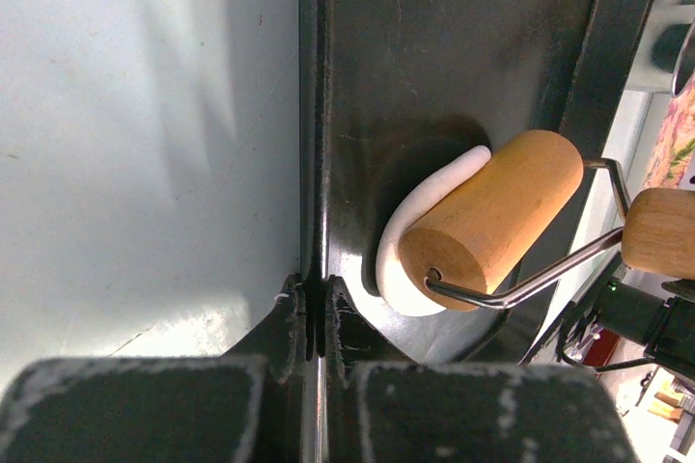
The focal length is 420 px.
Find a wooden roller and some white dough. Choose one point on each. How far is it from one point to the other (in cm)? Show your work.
Wooden roller: pixel (469, 240), depth ≈ 14.9 cm
White dough: pixel (403, 298), depth ≈ 18.9 cm
Gap across the image ≈ 3.1 cm
Depth gap = 18.9 - 14.9 = 4.0 cm
Total distance = √(gap across the image² + depth gap²) = √(3.1² + 4.0²) = 5.1 cm
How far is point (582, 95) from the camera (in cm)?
25.4
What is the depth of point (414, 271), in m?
0.170
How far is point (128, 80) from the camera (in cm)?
9.2
